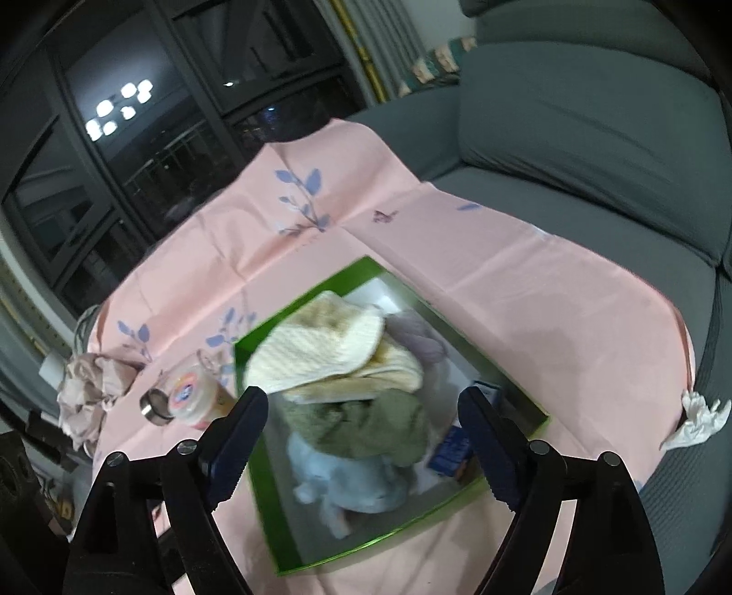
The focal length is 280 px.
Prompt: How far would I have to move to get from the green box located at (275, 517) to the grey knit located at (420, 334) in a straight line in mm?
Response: 223

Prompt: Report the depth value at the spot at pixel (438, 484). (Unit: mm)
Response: 188

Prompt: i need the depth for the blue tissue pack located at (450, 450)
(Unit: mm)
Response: 160

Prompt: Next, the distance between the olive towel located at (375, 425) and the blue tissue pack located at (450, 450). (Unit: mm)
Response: 52

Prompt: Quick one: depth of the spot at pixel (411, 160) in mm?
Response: 621

